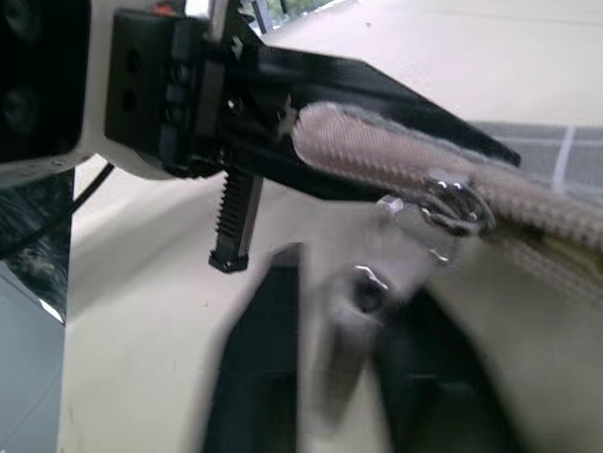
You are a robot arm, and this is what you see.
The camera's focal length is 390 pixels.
The camera sees the slider at (451, 202) at a depth of 6 centimetres.
The camera sees point (478, 184) at a depth of 6 centimetres.
The camera sees point (182, 203) at a depth of 25 centimetres.
